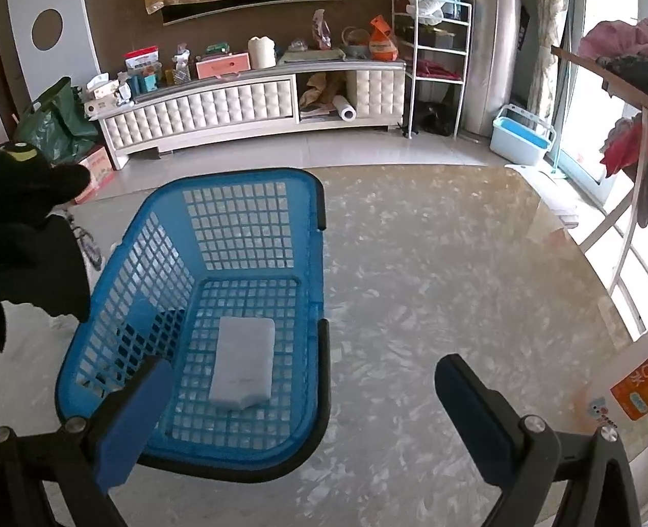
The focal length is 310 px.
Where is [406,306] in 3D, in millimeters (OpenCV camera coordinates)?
(90, 46, 330)

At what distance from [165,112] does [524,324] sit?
66.20 inches

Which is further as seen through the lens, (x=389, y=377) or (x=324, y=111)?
(x=324, y=111)

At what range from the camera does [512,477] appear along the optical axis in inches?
2.04

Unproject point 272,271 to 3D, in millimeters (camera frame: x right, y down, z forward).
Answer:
(-60, 10, 359)

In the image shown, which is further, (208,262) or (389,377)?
(208,262)

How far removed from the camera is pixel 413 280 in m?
0.356

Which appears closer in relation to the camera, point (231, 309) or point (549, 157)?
point (231, 309)

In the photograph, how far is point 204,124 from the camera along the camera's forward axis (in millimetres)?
1422

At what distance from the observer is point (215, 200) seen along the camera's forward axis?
0.992ft

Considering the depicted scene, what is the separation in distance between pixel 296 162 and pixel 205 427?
1287mm

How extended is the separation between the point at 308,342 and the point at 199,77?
1.526 m

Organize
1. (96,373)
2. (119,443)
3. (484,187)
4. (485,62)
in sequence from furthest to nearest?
(485,62) → (484,187) → (96,373) → (119,443)

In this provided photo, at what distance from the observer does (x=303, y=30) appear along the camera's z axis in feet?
4.445

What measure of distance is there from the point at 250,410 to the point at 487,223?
406 millimetres

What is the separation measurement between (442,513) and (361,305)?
0.228 metres

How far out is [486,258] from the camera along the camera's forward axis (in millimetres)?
379

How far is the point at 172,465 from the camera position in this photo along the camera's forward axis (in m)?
0.115

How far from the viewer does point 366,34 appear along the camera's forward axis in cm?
131.6

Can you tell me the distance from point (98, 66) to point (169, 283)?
1.989m

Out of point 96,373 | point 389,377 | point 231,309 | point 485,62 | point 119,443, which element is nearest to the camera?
point 119,443

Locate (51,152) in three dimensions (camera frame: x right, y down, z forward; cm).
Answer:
(-137.8, -57.6, 106.6)

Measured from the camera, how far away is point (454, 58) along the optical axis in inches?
51.73
